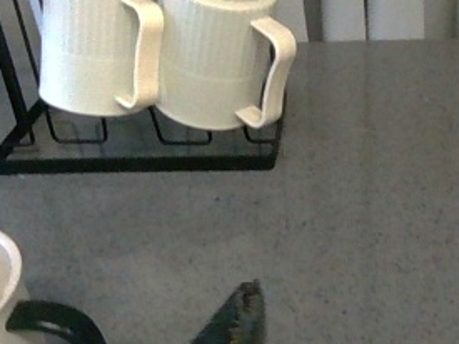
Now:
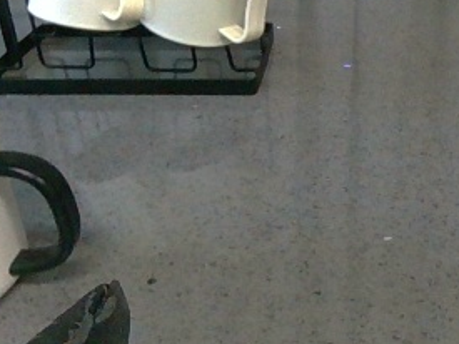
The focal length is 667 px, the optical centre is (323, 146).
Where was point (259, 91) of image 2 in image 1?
[276, 165]
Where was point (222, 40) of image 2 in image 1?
[239, 123]
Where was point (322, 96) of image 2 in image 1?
[341, 169]
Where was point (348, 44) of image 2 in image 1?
[362, 101]
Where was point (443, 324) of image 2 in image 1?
out of view
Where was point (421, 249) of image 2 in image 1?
out of view
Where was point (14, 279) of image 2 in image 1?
out of view
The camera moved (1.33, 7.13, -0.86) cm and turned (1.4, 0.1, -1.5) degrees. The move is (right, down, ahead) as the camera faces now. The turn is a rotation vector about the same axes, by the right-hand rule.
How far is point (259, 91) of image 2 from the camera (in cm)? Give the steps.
Same point in image 1: (276, 165)
Lens distortion: small
Without the rotation = (276, 165) rotated by (-1.4, -0.1, 1.5) degrees = (274, 180)
Parallax in y = 180 - 91 = 89 px
Pixels from centre = 180 - 146 = 34 px
Depth = (focal length * move down - pixels from centre * move ahead) / parallax = (667 * 7.13 - 34 * (-0.86)) / 89 = (4755.71 - (-29.24)) / 89 = 4784.95 / 89 = 53.8 cm
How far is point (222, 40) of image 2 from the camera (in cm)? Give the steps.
Same point in image 1: (239, 123)
Lens distortion: small
Without the rotation = (239, 123) rotated by (-1.4, -0.1, 1.5) degrees = (238, 137)
Parallax in y = 137 - 40 = 97 px
Pixels from centre = 137 - 146 = -9 px
Depth = (focal length * move down - pixels from centre * move ahead) / parallax = (667 * 7.13 - (-9) * (-0.86)) / 97 = (4755.71 - 7.74) / 97 = 4747.97 / 97 = 48.9 cm
